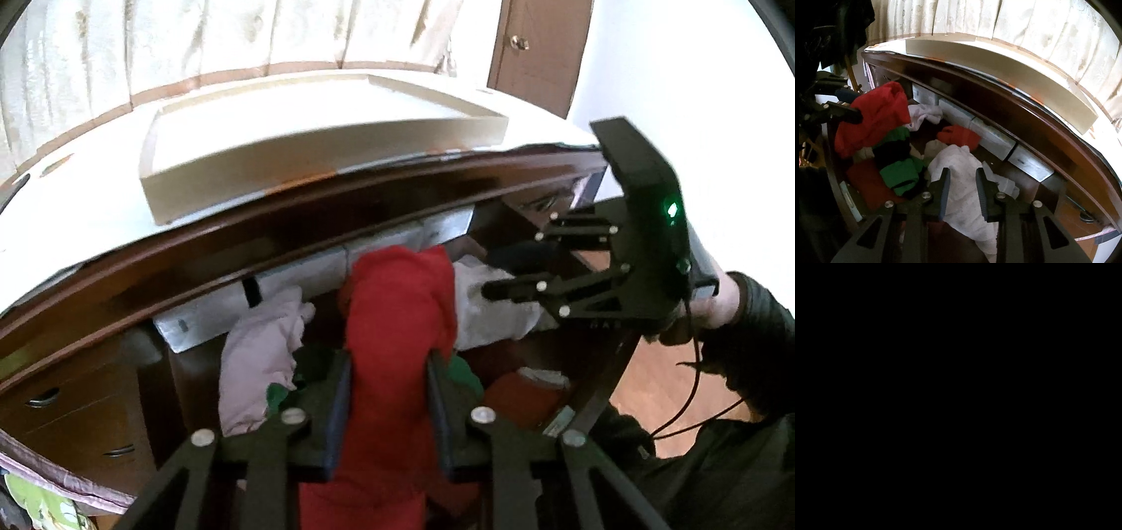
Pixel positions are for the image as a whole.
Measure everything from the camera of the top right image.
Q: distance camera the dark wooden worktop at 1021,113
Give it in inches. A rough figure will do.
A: 4 in
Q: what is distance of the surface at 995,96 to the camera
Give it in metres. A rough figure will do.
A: 0.12 m
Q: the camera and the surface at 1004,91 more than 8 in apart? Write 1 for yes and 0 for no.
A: 0
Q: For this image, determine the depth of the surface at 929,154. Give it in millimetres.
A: 196 mm
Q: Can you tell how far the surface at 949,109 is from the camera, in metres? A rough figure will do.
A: 0.26 m
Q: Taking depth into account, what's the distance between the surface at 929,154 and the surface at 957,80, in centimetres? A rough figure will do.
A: 12 cm
